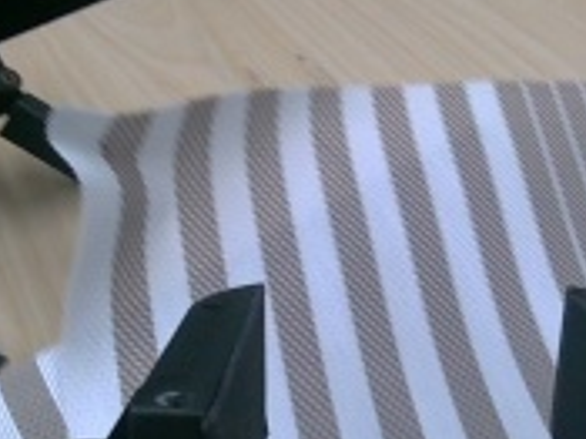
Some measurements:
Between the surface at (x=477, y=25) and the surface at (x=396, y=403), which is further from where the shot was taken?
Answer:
surface at (x=477, y=25)
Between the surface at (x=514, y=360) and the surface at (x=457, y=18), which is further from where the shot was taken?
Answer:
surface at (x=457, y=18)
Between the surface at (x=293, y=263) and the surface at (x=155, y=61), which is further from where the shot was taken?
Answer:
surface at (x=155, y=61)
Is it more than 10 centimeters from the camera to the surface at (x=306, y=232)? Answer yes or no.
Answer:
Yes
